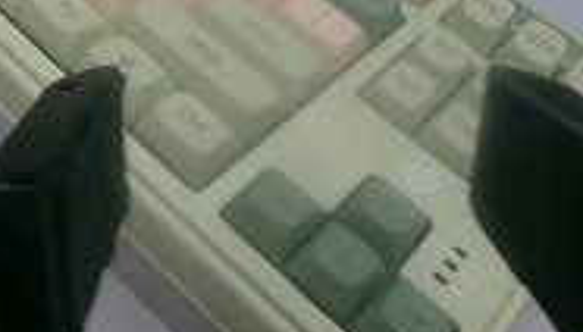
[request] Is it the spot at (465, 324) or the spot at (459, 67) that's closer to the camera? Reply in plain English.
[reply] The spot at (465, 324) is nearer the lens.
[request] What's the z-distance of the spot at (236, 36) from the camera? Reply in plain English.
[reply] The spot at (236, 36) sits about 18.6cm away.
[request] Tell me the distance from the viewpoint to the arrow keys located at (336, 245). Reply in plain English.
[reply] Depth: 15.6cm.
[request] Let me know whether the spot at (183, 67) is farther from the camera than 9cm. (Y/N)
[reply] Y
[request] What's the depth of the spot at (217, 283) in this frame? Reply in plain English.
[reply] Around 15.5cm.
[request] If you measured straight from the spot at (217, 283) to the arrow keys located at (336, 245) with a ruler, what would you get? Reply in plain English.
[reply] That's roughly 2.8cm.
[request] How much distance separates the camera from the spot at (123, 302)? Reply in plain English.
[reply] 16.4cm from the camera.
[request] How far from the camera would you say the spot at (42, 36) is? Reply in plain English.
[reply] It's roughly 17.3cm from the lens.
